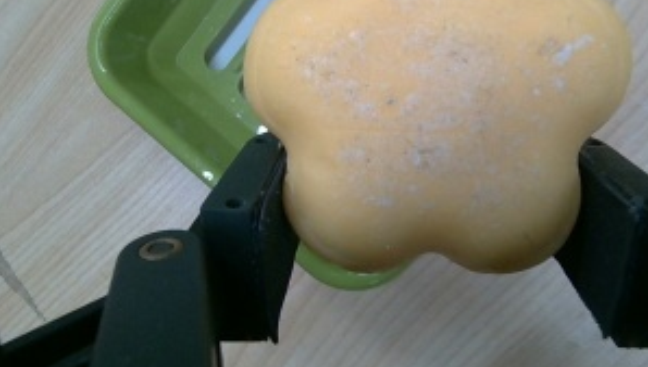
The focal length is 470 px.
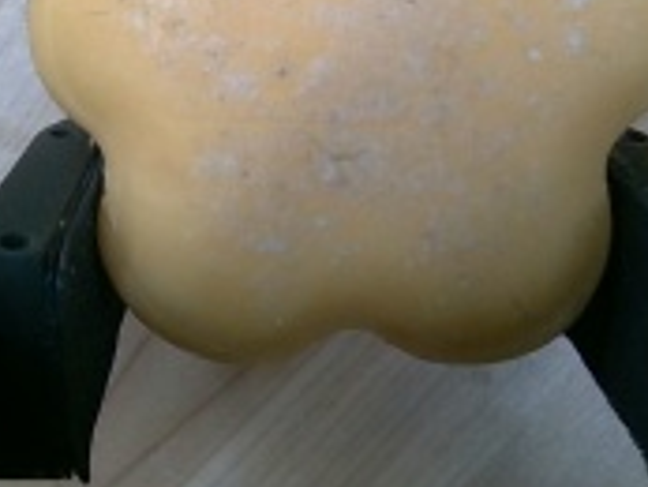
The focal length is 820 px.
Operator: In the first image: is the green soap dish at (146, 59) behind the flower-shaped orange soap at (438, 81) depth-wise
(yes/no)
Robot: Yes
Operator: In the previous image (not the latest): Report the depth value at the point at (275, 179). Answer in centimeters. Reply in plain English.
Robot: Estimated at 8.2 cm.
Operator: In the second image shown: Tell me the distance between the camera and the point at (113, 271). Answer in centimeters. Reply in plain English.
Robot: Maybe 8.0 cm.
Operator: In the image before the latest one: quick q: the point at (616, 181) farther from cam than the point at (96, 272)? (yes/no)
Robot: No
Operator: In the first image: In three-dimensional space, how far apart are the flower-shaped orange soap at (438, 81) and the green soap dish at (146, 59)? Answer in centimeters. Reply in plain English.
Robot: 13.0 cm
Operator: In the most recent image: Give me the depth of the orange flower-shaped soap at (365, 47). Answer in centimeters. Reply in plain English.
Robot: 6.9 cm.
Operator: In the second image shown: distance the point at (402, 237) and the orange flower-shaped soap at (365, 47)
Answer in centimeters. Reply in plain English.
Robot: I get 1.8 cm.
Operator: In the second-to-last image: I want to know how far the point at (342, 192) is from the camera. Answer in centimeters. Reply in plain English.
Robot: Depth: 7.4 cm.
